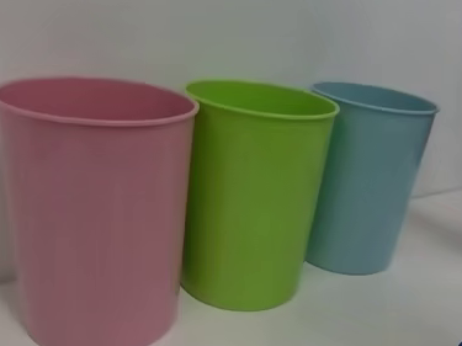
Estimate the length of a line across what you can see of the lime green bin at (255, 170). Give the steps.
Physical size ≈ 26.6 cm
Edges: (258, 310), (262, 84)
Size in the image = √((262 - 258)² + (310 - 84)²) = 226 px
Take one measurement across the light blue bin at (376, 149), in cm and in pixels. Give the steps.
Physical size ≈ 25.5 cm
Edges: (369, 272), (376, 86)
Size in the image = √((376 - 369)² + (272 - 86)²) = 186 px
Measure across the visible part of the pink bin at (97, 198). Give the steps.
Physical size ≈ 14.0 cm
Edges: (11, 217), (184, 217)
Size in the image = 184 - 11 = 173 px
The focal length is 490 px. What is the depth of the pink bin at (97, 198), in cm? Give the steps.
Distance from the camera = focal length × physical size / size in the image = 490 × 14.0 / 173 = 39.7 cm
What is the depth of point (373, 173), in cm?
57.1
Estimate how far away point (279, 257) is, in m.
0.518
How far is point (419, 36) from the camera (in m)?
0.754
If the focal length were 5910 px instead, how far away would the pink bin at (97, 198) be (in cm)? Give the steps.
Distance from the camera = focal length × physical size / size in the image = 5910 × 14.0 / 173 = 478.3 cm
